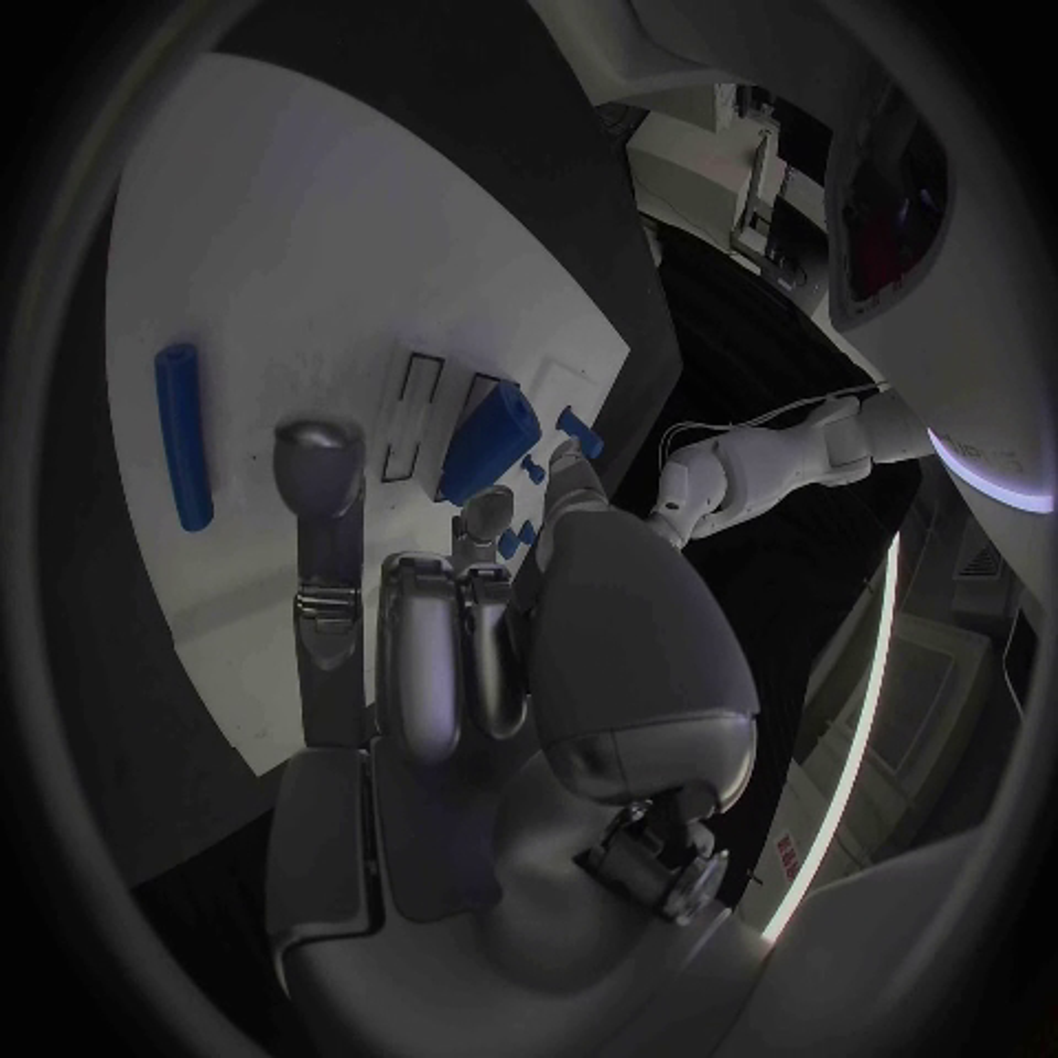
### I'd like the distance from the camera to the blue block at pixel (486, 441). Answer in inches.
~6.0 inches

